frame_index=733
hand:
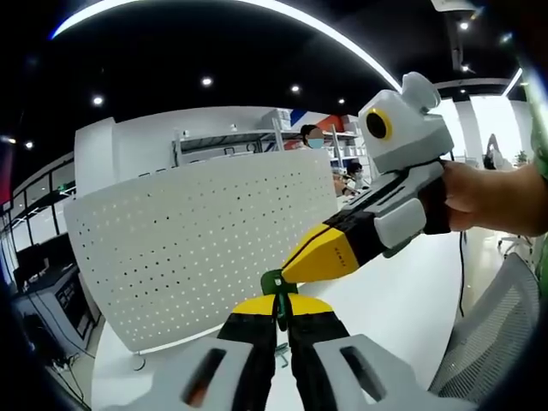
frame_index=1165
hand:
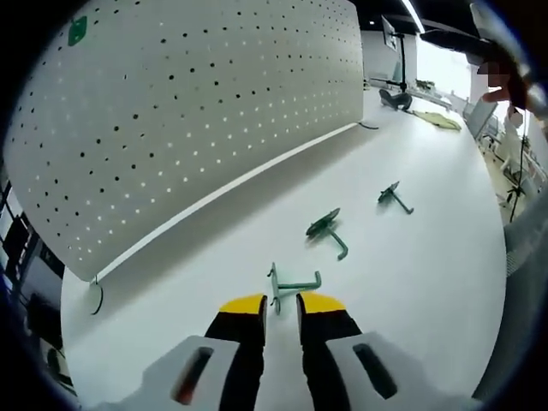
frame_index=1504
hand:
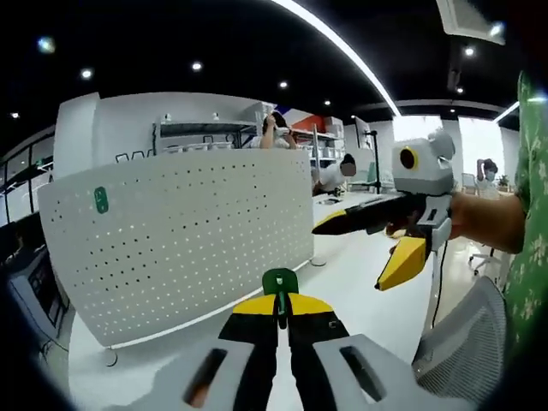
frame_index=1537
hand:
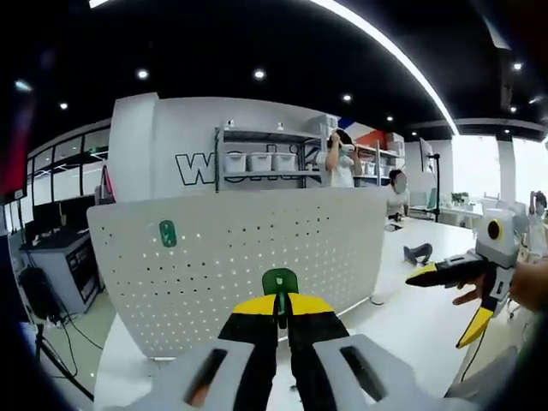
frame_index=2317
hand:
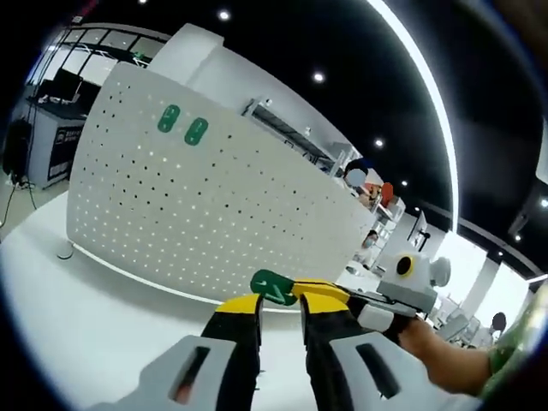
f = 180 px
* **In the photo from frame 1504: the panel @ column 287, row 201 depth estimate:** 0.500 m
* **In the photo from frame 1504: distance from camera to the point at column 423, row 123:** 3.621 m
